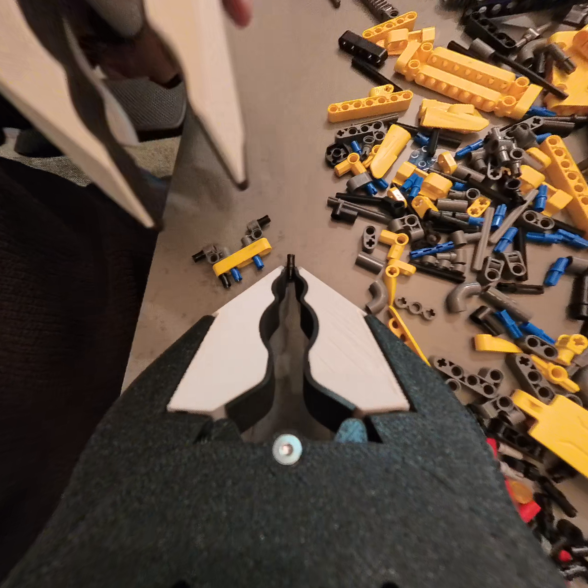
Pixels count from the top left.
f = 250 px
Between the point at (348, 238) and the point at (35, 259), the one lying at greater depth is the point at (35, 259).
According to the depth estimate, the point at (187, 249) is 171 mm from the camera.
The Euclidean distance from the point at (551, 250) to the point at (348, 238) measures 113 mm.
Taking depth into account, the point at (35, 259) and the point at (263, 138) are 192 mm apart.
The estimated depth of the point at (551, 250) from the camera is 140 mm.
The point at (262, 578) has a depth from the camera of 37 mm.
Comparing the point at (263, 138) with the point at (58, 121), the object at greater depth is the point at (263, 138).
